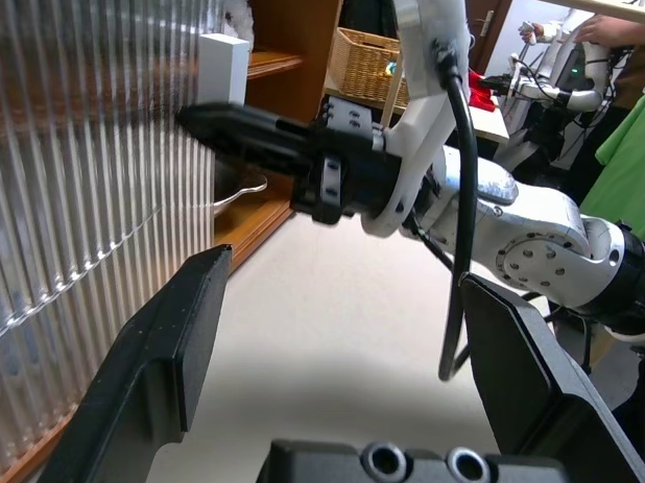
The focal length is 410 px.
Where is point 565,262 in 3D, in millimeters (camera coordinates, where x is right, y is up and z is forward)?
(140, -12, 236)

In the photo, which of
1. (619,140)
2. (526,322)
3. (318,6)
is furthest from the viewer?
(619,140)

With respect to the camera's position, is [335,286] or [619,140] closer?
[335,286]

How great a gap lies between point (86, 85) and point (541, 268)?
0.24m

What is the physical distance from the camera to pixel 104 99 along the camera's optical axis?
154mm

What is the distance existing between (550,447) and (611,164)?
4.129 feet

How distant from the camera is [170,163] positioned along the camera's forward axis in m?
0.21

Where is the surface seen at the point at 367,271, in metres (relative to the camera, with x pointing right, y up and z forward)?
(0.044, -0.029, 0.399)

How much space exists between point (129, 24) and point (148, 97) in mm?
31

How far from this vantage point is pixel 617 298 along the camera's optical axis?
0.24 meters

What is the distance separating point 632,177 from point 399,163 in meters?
1.05

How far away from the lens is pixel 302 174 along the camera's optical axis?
0.702 feet

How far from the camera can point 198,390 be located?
0.08 metres

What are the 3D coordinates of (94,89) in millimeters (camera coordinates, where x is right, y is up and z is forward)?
(-83, 56, 148)

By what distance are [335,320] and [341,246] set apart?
4.36 inches

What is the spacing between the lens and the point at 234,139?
0.20 metres

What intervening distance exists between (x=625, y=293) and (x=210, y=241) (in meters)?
0.26

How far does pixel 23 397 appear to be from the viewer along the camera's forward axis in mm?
169

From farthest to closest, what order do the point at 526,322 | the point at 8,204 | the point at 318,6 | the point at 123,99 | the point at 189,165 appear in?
the point at 318,6 > the point at 189,165 > the point at 123,99 > the point at 8,204 > the point at 526,322

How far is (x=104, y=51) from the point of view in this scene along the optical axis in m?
0.15

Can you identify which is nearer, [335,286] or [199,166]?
[199,166]

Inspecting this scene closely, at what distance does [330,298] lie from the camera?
14.07 inches

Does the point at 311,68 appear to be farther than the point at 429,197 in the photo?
Yes
